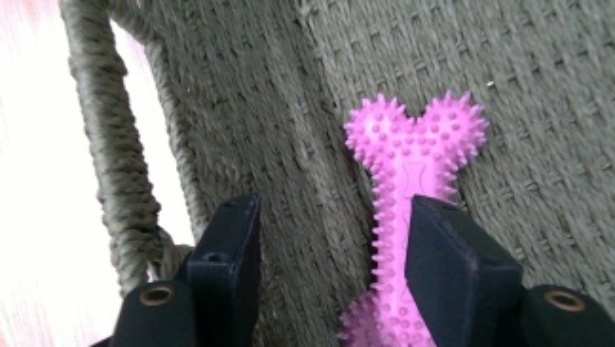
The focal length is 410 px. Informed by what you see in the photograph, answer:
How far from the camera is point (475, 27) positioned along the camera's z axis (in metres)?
0.20

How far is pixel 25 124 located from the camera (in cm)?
25.4

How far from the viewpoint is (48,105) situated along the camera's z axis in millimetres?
252

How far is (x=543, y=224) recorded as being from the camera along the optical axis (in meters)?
0.18

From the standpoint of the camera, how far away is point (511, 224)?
185mm

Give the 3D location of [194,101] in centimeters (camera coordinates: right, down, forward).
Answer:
(-4.9, -3.1, 17.8)

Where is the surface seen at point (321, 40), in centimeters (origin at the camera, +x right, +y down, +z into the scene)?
(0.7, -6.8, 21.6)

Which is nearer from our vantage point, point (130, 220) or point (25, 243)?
point (130, 220)

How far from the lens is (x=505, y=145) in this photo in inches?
7.55

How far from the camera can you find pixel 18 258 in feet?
0.78

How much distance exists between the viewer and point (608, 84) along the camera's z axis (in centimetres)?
18.9

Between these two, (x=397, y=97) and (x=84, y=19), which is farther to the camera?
(x=397, y=97)

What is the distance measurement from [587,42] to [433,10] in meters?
0.07

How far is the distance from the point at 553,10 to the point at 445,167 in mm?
97

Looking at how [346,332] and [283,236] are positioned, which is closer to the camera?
[346,332]

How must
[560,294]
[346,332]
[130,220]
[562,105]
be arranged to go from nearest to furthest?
[560,294] < [130,220] < [346,332] < [562,105]

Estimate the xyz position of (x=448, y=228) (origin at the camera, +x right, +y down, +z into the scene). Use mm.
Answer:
(27, 11, 80)

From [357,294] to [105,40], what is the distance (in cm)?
14.5

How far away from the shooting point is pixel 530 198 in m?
0.19

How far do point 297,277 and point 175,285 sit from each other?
13.4 centimetres

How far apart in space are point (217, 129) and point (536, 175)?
0.15 meters

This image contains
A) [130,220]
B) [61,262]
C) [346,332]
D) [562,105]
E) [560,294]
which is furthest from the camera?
[61,262]

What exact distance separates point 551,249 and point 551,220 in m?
0.01
